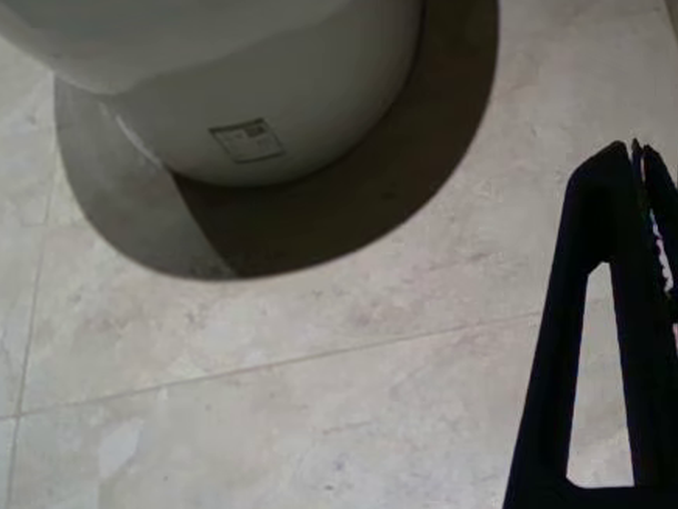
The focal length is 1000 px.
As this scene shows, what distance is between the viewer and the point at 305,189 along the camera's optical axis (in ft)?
3.101

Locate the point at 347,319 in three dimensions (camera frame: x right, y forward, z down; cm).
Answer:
(1.0, 86.1, 5.3)

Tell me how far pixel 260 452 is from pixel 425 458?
0.430 ft

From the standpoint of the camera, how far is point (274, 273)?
2.978 ft

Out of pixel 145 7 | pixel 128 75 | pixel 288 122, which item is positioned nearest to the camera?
pixel 145 7

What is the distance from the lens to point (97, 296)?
0.949 metres

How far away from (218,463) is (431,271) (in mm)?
224

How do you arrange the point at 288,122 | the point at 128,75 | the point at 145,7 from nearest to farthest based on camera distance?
the point at 145,7, the point at 128,75, the point at 288,122

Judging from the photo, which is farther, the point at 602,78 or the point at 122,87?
the point at 602,78

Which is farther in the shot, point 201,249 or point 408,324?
point 201,249

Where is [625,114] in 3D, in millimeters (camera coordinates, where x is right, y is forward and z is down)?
(258, 882, -127)

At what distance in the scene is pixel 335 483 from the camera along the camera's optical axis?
79.1 centimetres

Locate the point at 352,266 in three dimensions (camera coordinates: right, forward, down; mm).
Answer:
(14, 886, 10)

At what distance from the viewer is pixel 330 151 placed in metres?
0.934

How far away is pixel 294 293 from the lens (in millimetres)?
890

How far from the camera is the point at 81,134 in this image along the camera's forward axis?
3.470ft

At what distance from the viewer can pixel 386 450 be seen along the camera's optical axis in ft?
2.595

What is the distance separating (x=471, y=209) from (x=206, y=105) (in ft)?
0.767

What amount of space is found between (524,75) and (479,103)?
52 mm

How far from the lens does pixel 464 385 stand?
0.798m

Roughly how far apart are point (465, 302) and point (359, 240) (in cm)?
11.7

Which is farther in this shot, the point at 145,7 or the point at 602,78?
the point at 602,78

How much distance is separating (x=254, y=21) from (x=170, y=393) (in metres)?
0.319
